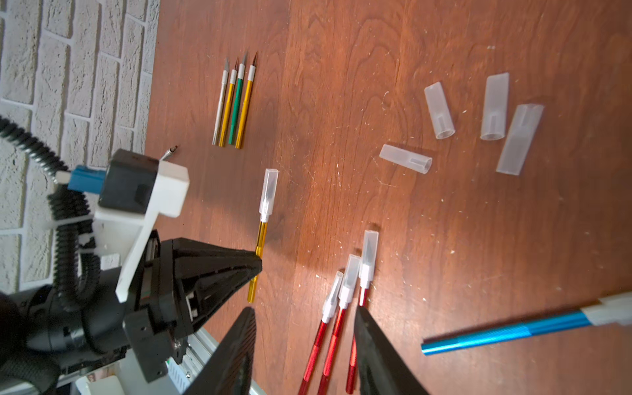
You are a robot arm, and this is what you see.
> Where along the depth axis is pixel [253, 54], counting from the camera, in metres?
0.32 metres
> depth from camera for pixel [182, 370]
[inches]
15 inches
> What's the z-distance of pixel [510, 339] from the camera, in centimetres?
14 centimetres
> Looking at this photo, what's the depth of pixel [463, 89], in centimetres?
16 centimetres
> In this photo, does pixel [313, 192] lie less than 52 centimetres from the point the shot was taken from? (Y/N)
Y
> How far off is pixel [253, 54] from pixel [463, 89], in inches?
11 inches
